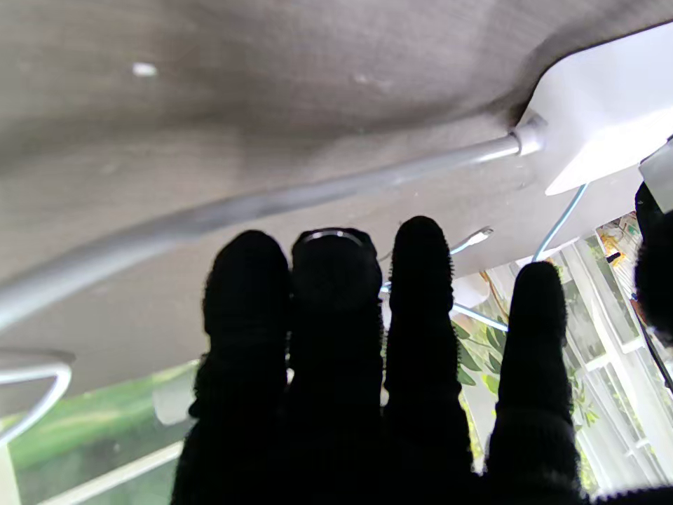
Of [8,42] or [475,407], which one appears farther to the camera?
[475,407]

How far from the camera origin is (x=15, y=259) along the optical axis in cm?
12.2

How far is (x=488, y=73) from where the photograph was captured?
0.110m

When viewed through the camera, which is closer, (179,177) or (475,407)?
(179,177)

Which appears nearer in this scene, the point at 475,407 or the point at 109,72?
the point at 109,72

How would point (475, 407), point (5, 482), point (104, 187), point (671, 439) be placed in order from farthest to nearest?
point (671, 439)
point (475, 407)
point (5, 482)
point (104, 187)

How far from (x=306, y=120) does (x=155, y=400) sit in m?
0.447

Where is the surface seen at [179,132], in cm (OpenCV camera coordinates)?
(-3.6, -2.8, 9.4)

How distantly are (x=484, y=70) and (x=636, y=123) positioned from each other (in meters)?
0.052

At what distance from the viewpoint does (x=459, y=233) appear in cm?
30.4

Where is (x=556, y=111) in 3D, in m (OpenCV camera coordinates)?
(0.074, -0.048, 0.120)

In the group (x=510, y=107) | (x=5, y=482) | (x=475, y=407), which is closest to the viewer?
(x=510, y=107)

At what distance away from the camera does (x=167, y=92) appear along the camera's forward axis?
8.2 cm

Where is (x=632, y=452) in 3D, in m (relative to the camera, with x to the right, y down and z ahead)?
(0.688, 0.468, 0.805)

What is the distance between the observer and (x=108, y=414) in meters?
0.435

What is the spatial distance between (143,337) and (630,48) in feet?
0.931

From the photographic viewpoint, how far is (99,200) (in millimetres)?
108

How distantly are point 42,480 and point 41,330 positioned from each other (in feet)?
1.046

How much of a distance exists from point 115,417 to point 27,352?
0.277 m

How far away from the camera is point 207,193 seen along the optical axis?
122 mm

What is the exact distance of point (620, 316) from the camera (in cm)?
93.4

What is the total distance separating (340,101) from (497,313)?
29.21 inches

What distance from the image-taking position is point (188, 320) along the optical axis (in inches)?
10.22
